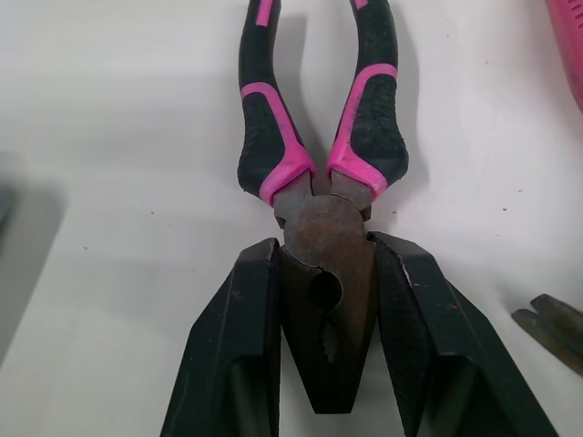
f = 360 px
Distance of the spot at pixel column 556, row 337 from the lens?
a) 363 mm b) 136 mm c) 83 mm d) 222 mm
c) 83 mm
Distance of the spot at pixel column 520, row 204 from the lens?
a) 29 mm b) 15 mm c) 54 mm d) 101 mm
d) 101 mm
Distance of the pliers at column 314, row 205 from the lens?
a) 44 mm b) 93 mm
b) 93 mm
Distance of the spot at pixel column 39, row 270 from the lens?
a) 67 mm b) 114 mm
b) 114 mm
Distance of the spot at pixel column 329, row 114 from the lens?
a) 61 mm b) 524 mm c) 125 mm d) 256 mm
c) 125 mm
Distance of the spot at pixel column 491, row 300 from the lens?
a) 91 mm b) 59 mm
a) 91 mm
